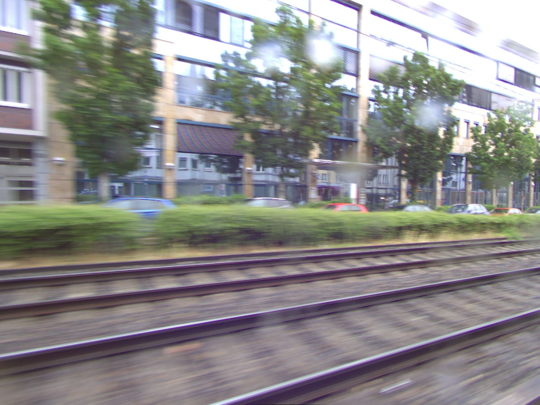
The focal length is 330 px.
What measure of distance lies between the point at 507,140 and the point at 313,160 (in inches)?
812

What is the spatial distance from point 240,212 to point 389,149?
16.8 metres

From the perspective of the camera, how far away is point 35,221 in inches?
263

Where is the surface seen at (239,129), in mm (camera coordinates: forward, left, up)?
(16980, 1536, 3551)

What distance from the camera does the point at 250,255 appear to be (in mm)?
8070

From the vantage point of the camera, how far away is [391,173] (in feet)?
91.4

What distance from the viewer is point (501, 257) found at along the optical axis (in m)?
9.14

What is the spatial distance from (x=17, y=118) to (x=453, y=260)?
18.8 meters

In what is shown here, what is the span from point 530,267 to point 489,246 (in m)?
4.46

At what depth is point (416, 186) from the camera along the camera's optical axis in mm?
29319

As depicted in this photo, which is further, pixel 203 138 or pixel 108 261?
pixel 203 138

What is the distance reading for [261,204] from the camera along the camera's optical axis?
32.3ft

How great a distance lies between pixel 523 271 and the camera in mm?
7108

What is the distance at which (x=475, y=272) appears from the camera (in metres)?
7.05

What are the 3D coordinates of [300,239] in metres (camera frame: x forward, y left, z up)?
(9.53, -0.90, -1.01)

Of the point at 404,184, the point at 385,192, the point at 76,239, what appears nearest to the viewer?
the point at 76,239

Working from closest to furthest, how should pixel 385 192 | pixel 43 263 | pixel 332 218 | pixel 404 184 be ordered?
pixel 43 263
pixel 332 218
pixel 404 184
pixel 385 192

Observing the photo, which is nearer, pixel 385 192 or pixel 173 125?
pixel 173 125

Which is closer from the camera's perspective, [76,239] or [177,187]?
[76,239]

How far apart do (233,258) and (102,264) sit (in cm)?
271

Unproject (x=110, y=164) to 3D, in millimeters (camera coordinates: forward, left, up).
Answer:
(14512, 6754, 1540)

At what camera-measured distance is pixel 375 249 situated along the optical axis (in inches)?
357

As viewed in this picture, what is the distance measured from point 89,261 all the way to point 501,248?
12361 mm
